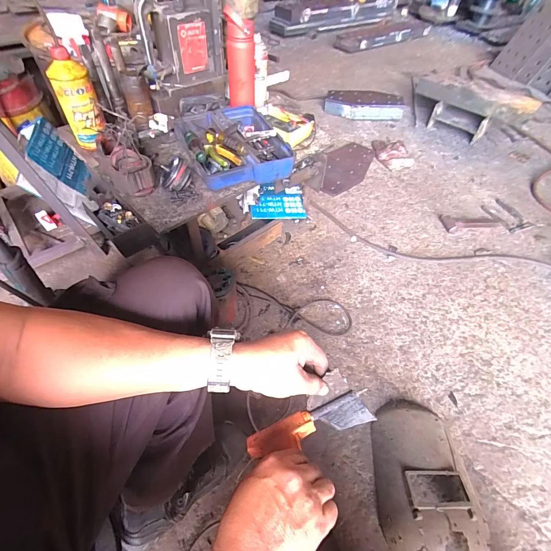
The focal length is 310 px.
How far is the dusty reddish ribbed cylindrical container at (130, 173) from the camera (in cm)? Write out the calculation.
Endpoints: (118, 146), (151, 193)
Real span: about 13.3 cm
Apparent span = sqrt((151 - 118)^2 + (193 - 146)^2) = 57 px
Depth = focal length * real span / apparent span = 310 * 13.3 / 57 = 72.3 cm
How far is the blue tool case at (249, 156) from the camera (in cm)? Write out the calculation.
Endpoints: (184, 150), (292, 150)
Real span: about 28.1 cm
Apparent span = 292 - 184 = 108 px
Depth = focal length * real span / apparent span = 310 * 28.1 / 108 = 80.7 cm
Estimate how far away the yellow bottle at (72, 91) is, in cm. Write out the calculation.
Endpoints: (50, 48), (96, 148)
Real span: about 26.6 cm
Apparent span = sqrt((96 - 50)^2 + (148 - 48)^2) = 110 px
Depth = focal length * real span / apparent span = 310 * 26.6 / 110 = 75.0 cm
